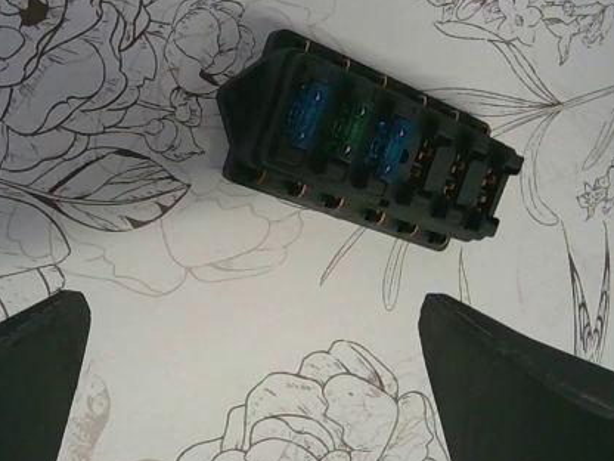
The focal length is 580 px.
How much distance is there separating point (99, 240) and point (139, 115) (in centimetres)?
4.2

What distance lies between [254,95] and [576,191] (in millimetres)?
159

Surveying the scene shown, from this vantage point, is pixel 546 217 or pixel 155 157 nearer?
pixel 155 157

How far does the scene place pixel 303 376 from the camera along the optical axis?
0.743 feet

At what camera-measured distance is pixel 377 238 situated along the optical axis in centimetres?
22.6

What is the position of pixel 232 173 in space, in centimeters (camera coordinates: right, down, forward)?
(-2.5, -1.9, 19.1)

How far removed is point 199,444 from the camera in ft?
0.70

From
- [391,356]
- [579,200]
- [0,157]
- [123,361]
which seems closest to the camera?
[0,157]

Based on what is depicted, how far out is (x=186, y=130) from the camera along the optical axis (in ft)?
0.61

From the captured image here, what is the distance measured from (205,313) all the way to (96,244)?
0.05m

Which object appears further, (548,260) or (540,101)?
(548,260)

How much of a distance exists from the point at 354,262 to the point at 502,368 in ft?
0.40

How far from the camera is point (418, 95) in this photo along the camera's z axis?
21.0cm

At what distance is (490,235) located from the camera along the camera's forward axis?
0.20 meters

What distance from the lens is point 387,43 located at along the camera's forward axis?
0.689ft

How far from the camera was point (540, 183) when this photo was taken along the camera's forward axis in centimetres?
25.4

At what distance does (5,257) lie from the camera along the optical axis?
172 mm

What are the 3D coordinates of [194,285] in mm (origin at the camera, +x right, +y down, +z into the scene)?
(-40, 19, 200)

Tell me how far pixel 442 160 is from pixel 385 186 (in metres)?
0.03

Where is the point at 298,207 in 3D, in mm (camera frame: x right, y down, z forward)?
(-3, -8, 210)

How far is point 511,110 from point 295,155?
110 mm

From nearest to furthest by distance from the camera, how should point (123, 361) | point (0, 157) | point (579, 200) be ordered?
point (0, 157) → point (123, 361) → point (579, 200)

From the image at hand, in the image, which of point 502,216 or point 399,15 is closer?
point 399,15
